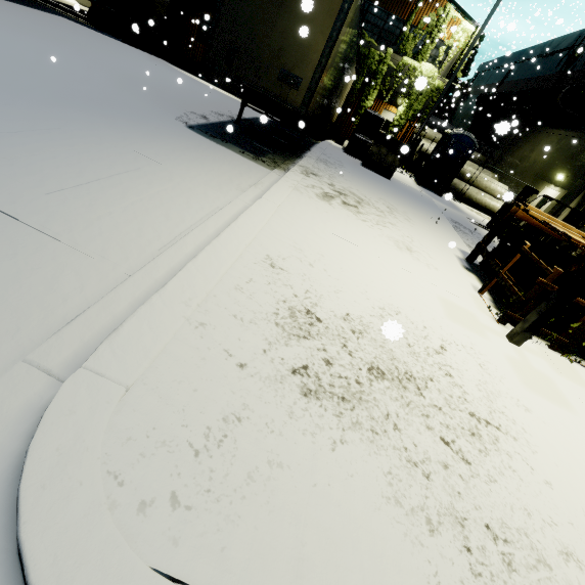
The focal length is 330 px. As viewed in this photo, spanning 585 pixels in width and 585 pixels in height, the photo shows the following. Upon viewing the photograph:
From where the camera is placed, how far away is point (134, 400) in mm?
1938

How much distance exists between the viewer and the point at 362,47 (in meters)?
19.0

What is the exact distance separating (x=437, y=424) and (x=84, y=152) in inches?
228

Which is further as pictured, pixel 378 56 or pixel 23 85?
pixel 378 56

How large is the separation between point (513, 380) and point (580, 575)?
2.21m

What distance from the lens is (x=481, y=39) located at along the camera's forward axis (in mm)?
43574

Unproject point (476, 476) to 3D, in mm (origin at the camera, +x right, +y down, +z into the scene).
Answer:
(1462, 1470, 2671)

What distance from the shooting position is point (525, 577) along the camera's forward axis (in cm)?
217

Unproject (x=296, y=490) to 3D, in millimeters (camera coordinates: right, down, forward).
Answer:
(18, 1183, 1948)

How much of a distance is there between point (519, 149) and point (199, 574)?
2830 centimetres

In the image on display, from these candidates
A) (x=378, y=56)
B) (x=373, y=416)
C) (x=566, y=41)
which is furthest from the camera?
(x=566, y=41)

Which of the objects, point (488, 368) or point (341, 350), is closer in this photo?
point (341, 350)

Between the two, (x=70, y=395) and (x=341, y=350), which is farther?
(x=341, y=350)

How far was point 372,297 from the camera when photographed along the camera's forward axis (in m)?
4.41

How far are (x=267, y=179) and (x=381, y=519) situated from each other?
662 centimetres

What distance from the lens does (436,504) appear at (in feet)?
7.54

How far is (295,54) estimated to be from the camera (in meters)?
7.13

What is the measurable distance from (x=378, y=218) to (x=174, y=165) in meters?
4.70

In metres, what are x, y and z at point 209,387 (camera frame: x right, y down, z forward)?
(-0.58, 0.66, 2.24)

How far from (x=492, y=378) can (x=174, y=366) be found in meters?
3.76

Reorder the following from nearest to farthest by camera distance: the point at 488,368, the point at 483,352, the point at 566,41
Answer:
the point at 488,368 → the point at 483,352 → the point at 566,41

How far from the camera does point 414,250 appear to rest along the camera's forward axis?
707 cm

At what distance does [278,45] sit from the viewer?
710cm
